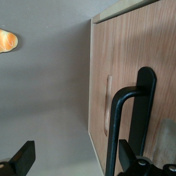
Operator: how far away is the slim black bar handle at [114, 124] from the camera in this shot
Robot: About 15.3 centimetres
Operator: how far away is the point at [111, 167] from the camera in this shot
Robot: About 17.4 centimetres
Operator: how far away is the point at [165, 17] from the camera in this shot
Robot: About 11.7 centimetres
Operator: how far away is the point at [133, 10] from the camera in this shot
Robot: About 17.2 centimetres
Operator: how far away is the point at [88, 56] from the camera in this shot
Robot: About 38.8 centimetres
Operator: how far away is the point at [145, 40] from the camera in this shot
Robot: About 14.5 centimetres
